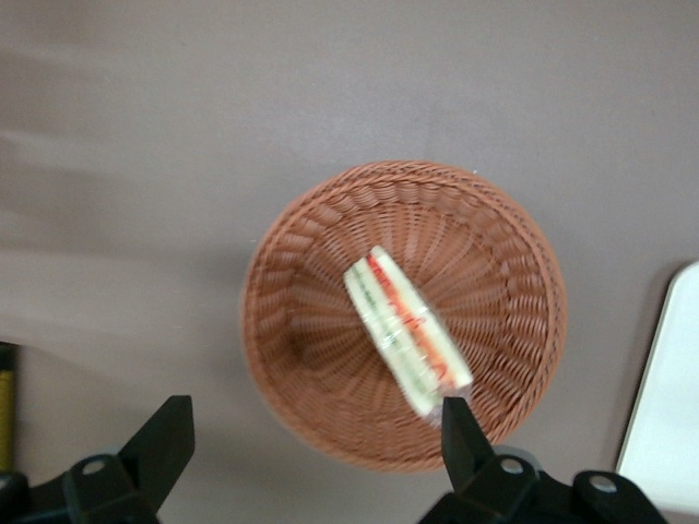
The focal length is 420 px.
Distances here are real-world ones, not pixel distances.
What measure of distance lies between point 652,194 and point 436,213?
211 mm

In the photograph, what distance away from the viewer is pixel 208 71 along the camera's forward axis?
1.319ft

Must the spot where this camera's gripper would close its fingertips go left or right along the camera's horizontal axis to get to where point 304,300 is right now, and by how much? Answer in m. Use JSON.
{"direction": "left", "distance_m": 0.036}

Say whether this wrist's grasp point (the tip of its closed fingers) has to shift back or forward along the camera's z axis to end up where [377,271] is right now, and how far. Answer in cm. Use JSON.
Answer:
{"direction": "forward", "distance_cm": 21.6}

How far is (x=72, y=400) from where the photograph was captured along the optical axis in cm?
46.4

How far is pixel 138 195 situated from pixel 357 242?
0.226m

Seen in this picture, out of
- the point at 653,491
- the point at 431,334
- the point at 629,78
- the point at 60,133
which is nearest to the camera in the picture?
the point at 431,334

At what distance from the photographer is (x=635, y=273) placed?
421 mm

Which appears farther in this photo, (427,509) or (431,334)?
(427,509)

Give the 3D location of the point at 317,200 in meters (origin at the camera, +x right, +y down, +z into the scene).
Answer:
(-0.030, -0.058, 0.363)

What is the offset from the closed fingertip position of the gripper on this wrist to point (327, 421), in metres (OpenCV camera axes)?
(-0.013, 0.101, 0.257)

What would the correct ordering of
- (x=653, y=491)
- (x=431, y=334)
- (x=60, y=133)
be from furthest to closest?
1. (x=653, y=491)
2. (x=60, y=133)
3. (x=431, y=334)

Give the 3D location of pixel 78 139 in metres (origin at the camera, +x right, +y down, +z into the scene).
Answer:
(-0.272, -0.127, 0.417)

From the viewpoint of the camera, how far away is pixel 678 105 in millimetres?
394

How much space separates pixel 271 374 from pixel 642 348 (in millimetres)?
379

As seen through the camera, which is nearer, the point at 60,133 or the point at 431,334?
the point at 431,334

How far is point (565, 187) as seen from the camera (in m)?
0.409

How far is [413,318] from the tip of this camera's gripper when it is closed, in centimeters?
19.2

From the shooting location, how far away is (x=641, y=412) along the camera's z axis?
0.442m

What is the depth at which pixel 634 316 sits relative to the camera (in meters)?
0.429

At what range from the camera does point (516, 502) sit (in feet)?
0.297

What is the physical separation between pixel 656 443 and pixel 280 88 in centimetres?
53.3

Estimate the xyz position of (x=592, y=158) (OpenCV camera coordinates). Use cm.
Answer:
(23.0, -10.5, 40.4)

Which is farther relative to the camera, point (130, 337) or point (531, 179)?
point (130, 337)

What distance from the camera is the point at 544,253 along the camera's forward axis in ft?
1.193

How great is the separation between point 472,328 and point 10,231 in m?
0.482

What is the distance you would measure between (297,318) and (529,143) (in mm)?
283
